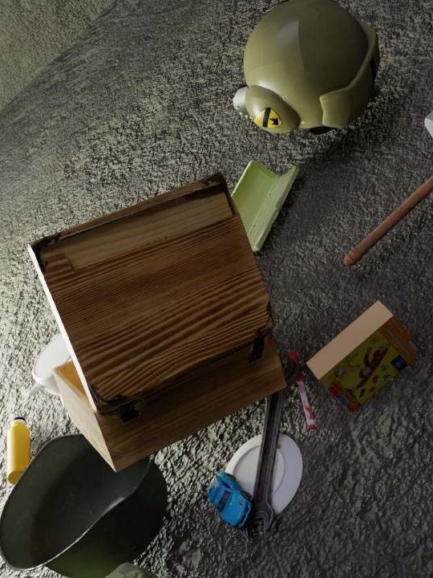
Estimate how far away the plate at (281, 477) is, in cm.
102.5
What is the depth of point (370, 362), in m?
0.957
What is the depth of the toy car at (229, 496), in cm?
100.1
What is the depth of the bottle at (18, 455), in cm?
140.6
